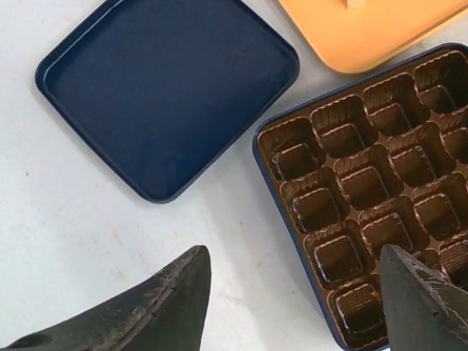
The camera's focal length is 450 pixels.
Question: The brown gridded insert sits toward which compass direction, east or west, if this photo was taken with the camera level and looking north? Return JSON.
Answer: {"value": "east"}

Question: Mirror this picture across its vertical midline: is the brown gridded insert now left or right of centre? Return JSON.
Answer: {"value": "left"}

